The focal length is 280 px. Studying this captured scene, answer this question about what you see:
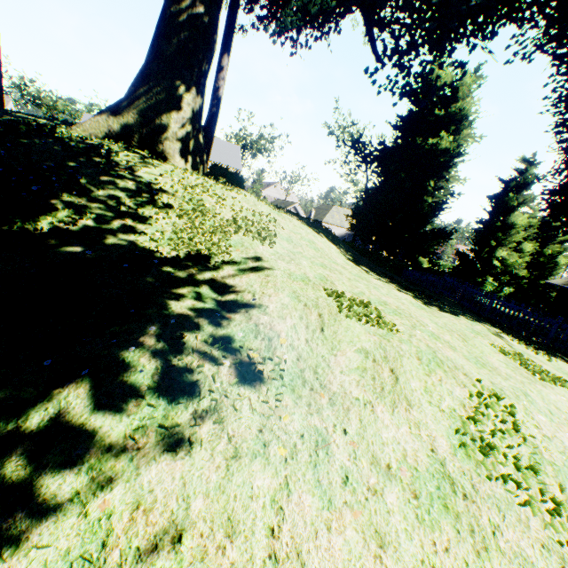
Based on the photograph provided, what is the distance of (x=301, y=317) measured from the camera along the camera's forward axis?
466cm

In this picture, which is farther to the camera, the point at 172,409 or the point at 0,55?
the point at 0,55

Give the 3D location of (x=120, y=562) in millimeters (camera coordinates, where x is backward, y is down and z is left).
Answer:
(-2096, 2053, 1208)

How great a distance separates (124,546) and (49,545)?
497mm

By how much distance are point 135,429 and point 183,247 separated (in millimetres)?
4017

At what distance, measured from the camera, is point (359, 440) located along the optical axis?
3.26 m

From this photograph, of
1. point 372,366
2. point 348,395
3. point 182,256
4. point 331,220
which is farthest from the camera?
point 331,220

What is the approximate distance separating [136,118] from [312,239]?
24.4 ft

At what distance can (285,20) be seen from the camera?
45.5ft

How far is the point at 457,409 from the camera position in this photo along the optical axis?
3.91m

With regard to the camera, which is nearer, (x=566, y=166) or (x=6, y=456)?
(x=6, y=456)

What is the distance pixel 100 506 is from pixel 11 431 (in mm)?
1092

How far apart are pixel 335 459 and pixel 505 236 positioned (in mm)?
38636

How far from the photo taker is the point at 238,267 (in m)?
6.05

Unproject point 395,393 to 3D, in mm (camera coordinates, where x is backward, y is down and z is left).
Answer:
(-3898, 1505, -1529)

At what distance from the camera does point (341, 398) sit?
366 cm

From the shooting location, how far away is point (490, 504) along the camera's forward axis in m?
3.05

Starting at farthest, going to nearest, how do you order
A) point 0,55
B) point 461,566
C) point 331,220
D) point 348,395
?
point 331,220 → point 0,55 → point 348,395 → point 461,566

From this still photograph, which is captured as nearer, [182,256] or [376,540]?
[376,540]

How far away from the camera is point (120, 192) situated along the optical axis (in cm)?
709

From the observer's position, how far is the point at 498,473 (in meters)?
3.34

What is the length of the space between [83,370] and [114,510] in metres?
1.51

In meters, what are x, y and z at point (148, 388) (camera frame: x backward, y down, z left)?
(-3.09, 1.14, 1.47)
